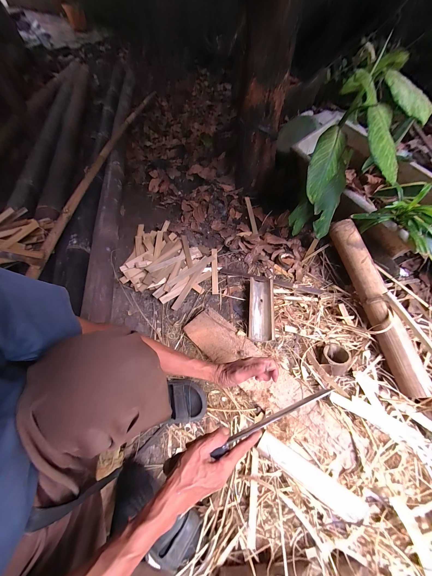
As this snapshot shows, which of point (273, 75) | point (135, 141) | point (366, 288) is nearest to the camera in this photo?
point (366, 288)

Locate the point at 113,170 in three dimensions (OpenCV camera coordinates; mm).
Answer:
(-579, -661, 1142)

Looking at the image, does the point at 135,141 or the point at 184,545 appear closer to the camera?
the point at 184,545

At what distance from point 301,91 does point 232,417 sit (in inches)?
60.32

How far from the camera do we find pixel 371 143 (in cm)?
51.5

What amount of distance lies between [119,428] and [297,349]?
1.885 feet

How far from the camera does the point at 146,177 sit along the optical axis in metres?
1.38

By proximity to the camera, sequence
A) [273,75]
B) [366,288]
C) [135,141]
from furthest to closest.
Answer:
[135,141], [273,75], [366,288]

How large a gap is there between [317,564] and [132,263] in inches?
36.40

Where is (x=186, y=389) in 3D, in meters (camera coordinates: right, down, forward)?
(-0.086, 0.293, 0.589)

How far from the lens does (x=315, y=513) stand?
43.2 centimetres

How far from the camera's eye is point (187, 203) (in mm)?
1053

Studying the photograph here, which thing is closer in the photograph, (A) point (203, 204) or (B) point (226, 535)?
(B) point (226, 535)

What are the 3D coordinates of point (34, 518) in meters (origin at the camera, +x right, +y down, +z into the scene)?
(-0.234, 0.297, 0.261)

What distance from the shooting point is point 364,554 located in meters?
0.40

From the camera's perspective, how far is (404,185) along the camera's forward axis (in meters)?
0.68

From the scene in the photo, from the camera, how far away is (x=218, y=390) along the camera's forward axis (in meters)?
0.59

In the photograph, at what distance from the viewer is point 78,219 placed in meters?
0.84

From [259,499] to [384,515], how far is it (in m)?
0.26

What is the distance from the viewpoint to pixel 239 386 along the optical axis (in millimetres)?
578

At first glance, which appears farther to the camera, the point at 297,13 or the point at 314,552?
the point at 297,13

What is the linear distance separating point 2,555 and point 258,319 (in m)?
0.63

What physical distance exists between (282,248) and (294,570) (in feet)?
2.82
